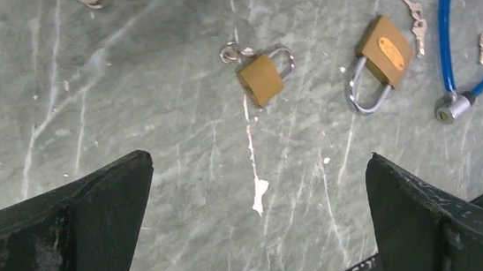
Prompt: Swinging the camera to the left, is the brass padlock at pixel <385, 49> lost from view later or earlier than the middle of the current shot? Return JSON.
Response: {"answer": "earlier"}

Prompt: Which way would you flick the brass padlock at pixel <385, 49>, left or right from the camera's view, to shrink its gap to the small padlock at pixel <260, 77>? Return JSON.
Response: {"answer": "left"}

